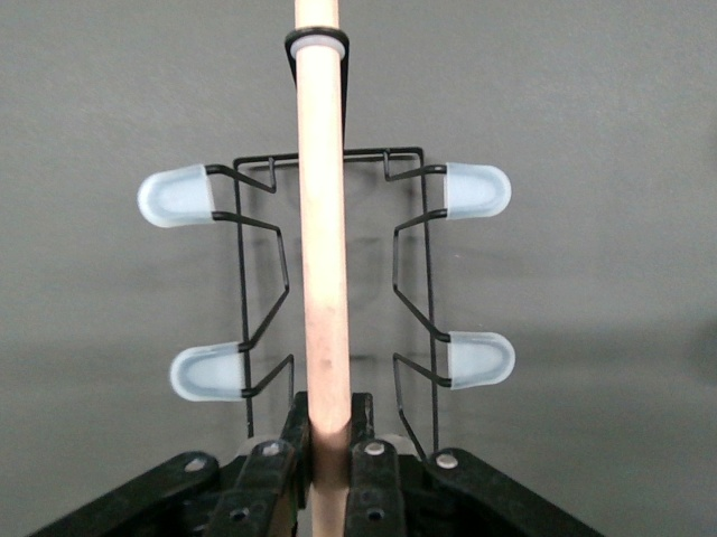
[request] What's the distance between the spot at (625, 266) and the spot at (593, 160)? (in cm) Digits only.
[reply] 8.5
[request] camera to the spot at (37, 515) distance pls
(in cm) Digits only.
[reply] 33.5
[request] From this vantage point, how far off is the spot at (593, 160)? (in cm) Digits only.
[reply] 32.1
